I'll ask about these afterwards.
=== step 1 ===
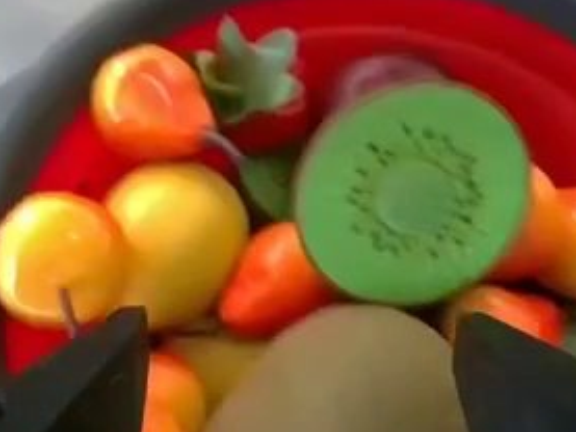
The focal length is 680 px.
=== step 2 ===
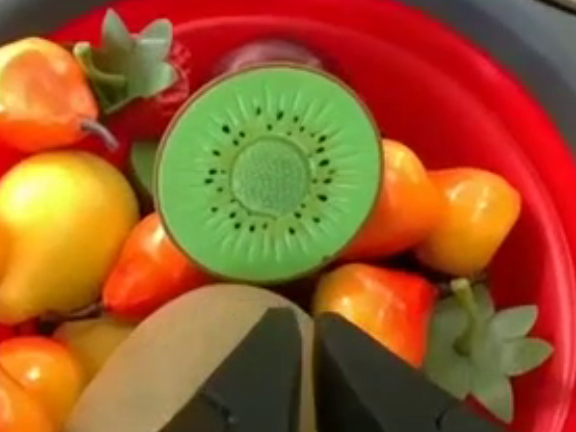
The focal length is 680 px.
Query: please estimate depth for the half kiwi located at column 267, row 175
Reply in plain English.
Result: Maybe 14.8 cm.
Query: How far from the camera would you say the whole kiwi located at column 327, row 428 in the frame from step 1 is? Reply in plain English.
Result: Somewhere near 12.9 cm.
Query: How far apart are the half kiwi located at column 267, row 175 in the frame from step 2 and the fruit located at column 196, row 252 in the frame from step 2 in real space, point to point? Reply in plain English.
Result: Just about 2.3 cm.
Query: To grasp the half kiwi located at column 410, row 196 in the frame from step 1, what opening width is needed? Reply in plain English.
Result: It's about 5.1 cm across.
